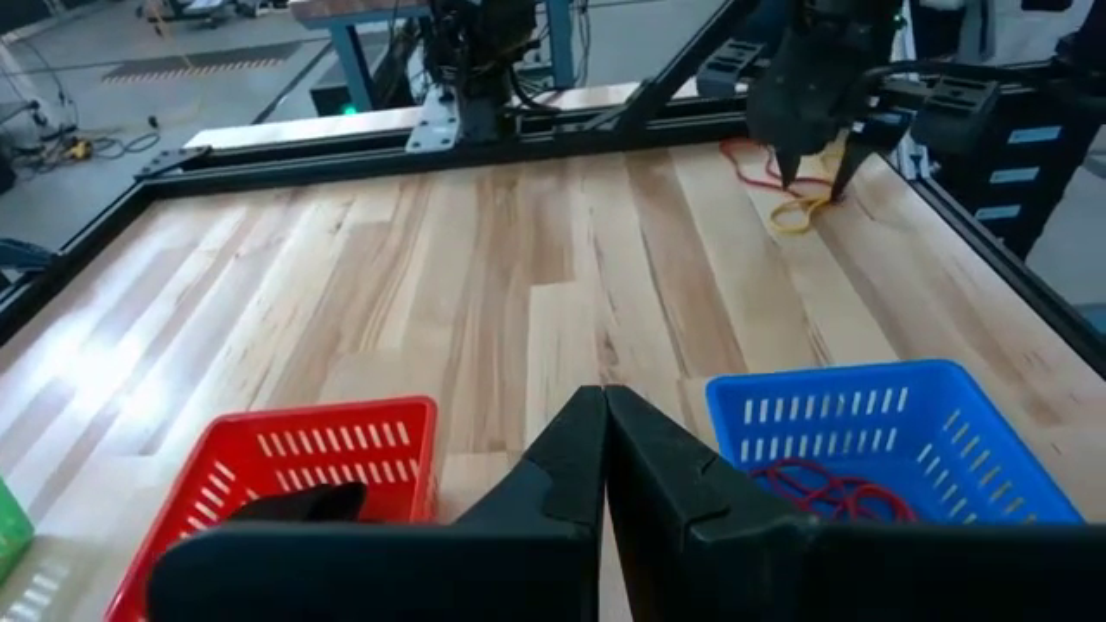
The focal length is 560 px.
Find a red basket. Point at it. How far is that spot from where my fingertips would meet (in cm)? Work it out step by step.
Where the fingertips would meet: at (608, 414), depth ≈ 11.0 cm
Red basket: at (279, 467), depth ≈ 28.1 cm
Ahead = object depth - fingertip depth = 28.1 - 11.0 = 17.1 cm
Right of the fingertips ≈ -15.0 cm
Down from the fingertips ≈ 5.7 cm
Distance = sqrt(ahead^2 + right^2 + down^2) = sqrt(17.1^2 + (-15.0)^2 + 5.7^2) = 23.4 cm
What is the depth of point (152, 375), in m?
0.381
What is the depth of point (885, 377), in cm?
24.9
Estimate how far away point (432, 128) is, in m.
0.597
